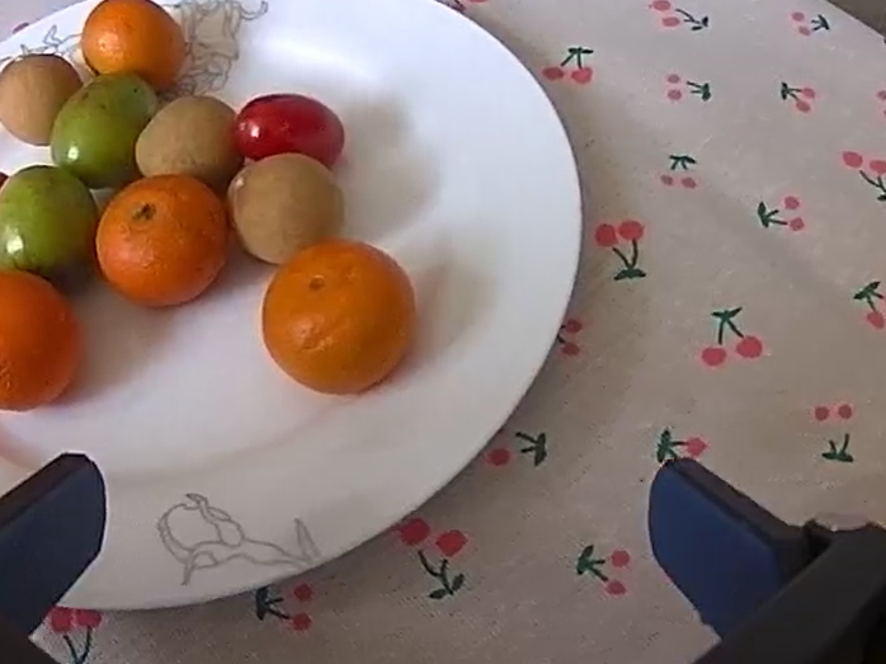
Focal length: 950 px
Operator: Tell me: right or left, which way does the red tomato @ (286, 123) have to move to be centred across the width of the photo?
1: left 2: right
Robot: 2
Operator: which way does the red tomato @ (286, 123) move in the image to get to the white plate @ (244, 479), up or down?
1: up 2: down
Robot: 2
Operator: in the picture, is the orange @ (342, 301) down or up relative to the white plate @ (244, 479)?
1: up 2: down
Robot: 1
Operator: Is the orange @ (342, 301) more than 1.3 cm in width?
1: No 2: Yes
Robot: 2
